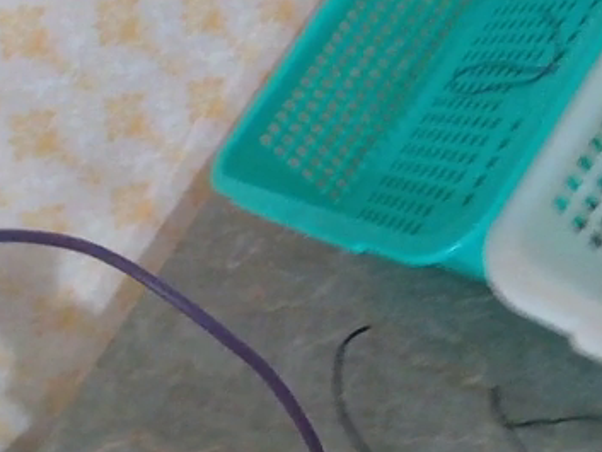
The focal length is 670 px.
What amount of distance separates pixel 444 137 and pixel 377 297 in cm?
13.1

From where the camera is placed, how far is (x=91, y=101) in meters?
0.693

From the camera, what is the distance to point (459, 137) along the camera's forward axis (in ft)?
1.579

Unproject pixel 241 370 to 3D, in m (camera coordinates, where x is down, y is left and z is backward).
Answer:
(0.112, 0.046, -0.507)

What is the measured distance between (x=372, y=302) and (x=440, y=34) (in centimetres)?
23.1

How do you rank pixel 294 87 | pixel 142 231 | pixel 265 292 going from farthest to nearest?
pixel 142 231
pixel 265 292
pixel 294 87

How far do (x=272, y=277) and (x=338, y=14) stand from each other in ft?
0.686

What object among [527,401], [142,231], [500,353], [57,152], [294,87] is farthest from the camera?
[142,231]

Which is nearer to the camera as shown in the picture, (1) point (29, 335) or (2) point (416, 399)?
(2) point (416, 399)

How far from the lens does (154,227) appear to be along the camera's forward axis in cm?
75.8

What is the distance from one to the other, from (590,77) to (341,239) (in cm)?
13.4

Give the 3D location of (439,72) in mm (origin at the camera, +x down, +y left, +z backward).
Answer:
(-122, -111, -540)

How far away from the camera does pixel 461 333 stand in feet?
1.284

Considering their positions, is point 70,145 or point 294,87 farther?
point 70,145

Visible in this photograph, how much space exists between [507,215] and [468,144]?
0.204 metres

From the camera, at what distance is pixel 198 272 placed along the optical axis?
628 mm

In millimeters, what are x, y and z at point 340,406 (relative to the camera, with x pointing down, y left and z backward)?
(117, -25, -421)

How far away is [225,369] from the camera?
52.0 centimetres

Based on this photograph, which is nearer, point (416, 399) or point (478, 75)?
point (416, 399)

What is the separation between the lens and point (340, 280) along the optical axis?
0.489m

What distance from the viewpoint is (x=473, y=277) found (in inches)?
15.02

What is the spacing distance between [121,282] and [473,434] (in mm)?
498

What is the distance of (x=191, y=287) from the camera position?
62.3cm
